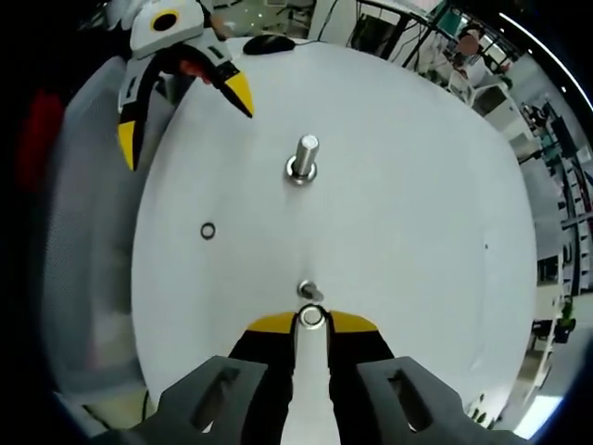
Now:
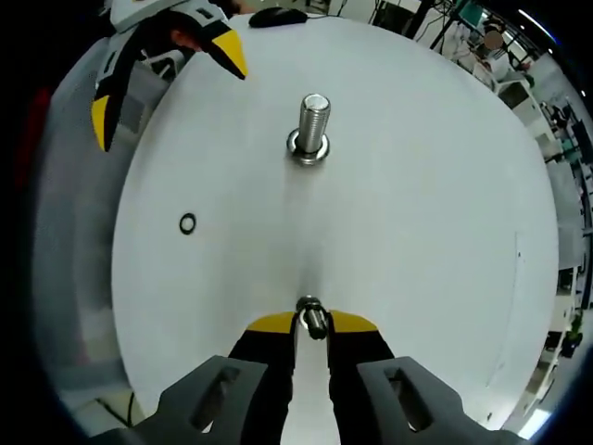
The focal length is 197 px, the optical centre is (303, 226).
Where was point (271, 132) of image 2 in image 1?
[271, 157]
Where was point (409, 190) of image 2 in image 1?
[381, 202]
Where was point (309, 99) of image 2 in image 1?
[304, 141]
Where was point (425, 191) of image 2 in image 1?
[395, 202]
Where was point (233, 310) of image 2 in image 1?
[245, 300]
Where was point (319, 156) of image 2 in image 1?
[309, 177]
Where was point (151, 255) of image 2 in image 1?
[170, 259]
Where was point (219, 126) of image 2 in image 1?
[226, 150]
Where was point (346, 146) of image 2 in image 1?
[330, 169]
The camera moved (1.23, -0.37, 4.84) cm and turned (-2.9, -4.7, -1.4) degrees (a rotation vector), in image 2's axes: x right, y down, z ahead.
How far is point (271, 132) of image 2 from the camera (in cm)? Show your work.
Same point in image 1: (271, 157)
Lens distortion: too large to triangulate
Depth by eye ≈ 17.1 cm
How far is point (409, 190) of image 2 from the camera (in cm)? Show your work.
Same point in image 1: (381, 202)
Lens distortion: too large to triangulate
Depth by eye ≈ 17.2 cm
